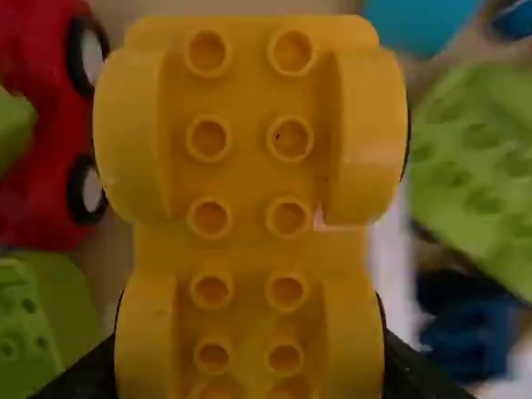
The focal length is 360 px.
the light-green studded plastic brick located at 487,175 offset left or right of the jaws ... Right by 3.1 inches
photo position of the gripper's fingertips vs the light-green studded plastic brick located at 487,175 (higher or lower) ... Lower
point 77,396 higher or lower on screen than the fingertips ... Lower
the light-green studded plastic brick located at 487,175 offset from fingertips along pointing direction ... 1.5 inches
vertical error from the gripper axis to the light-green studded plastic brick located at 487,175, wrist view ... Up by 1.3 inches
